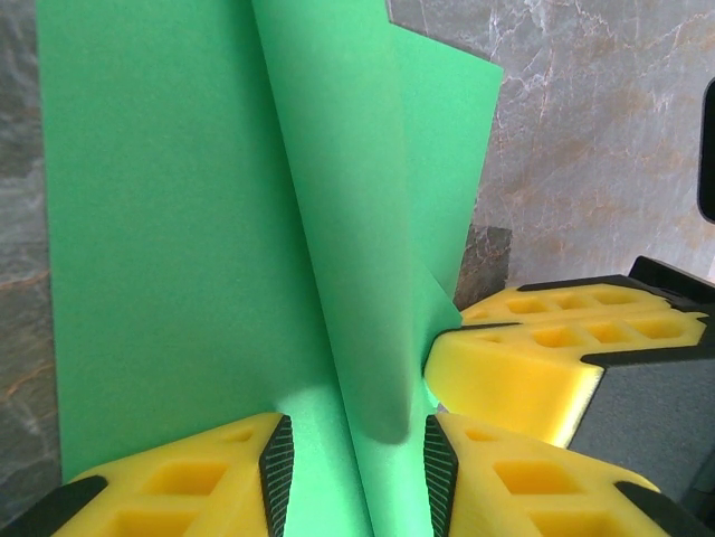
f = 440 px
depth reading for point [474, 28]: 10 cm
camera depth of point [497, 40]: 11 cm
point [582, 228]–point [497, 40] distance: 10 cm
est. distance point [561, 410] to point [284, 305]: 6 cm
depth to point [201, 28]: 6 cm
greater camera distance (point [284, 305], point [582, 228]): Point [582, 228]
camera depth of point [561, 410]: 9 cm
